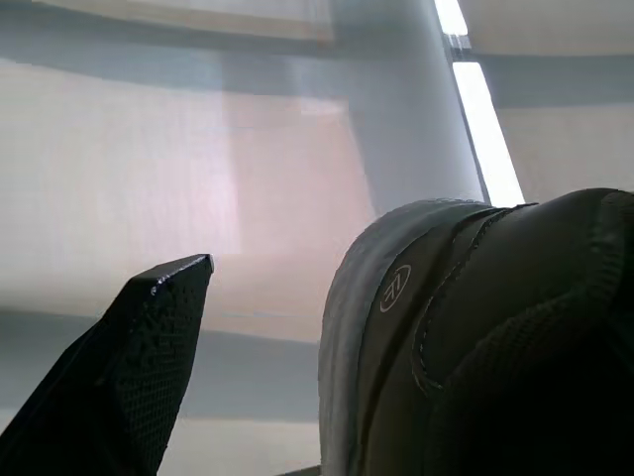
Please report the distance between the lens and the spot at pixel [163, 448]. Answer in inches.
2.9 in
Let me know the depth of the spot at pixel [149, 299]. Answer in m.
0.071 m
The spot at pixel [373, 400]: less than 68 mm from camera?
no
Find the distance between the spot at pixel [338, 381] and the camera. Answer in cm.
11.8 cm
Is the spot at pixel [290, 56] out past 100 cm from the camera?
no
